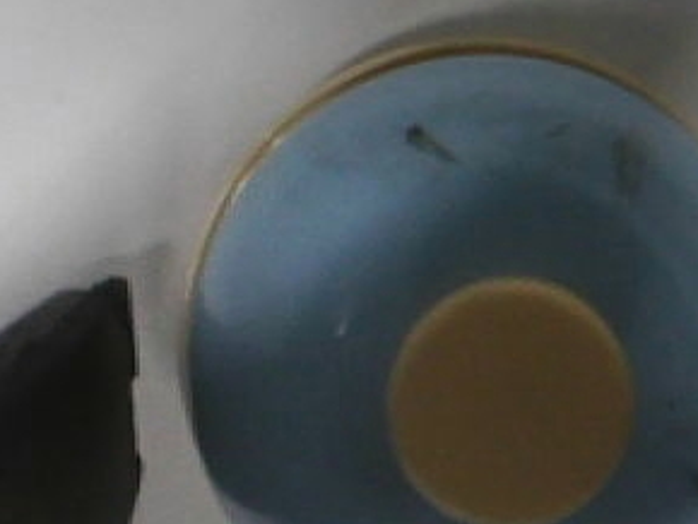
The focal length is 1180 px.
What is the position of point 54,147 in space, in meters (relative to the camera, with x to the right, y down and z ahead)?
(-0.033, -0.013, 0.138)

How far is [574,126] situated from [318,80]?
0.041 metres

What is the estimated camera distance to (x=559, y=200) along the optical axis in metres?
0.100

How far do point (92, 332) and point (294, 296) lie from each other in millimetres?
18

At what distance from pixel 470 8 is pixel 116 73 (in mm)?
41

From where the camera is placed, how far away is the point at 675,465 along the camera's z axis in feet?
0.335

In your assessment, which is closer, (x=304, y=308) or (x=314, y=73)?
(x=304, y=308)

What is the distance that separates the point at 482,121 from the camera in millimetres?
102

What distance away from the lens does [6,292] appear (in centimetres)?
14.0

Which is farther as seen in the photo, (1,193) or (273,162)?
(1,193)

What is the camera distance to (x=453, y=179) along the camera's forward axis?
10.1 cm

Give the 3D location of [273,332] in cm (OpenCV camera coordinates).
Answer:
(-0.6, 0.6, 10.6)

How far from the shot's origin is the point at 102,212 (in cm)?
13.8

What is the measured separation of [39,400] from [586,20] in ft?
0.232

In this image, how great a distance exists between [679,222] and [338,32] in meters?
0.050

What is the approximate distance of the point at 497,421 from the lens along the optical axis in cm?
9.9

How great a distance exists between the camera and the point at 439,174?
10.1 centimetres

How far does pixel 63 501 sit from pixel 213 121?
0.157ft

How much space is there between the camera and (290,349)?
0.105 meters

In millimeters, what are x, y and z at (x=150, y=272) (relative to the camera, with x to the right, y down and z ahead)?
(-22, 1, 139)

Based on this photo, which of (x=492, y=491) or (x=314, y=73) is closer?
(x=492, y=491)
